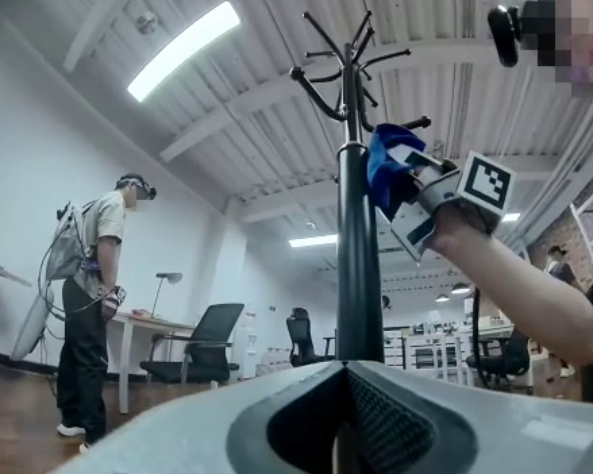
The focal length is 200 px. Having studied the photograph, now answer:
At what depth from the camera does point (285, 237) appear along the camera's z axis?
492.3 centimetres

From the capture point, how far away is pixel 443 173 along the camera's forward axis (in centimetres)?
20.1

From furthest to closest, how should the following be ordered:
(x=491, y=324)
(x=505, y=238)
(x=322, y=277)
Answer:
(x=322, y=277)
(x=505, y=238)
(x=491, y=324)

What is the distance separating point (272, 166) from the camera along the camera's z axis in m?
3.075

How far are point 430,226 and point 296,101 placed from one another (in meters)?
2.457

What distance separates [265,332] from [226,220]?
2.366m

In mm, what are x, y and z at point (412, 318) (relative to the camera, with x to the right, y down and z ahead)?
(2642, 1874, 3957)

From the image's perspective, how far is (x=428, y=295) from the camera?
4026mm

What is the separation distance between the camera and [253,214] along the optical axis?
3.650 m

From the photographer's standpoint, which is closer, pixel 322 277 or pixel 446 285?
pixel 446 285

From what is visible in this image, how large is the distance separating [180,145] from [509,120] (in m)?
4.117

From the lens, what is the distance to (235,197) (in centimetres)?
375.7

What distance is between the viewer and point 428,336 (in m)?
2.270

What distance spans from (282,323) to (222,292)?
210.1 centimetres

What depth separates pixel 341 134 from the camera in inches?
95.79

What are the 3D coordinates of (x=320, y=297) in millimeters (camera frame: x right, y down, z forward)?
(600, 1585, 5153)

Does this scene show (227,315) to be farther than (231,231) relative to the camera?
No
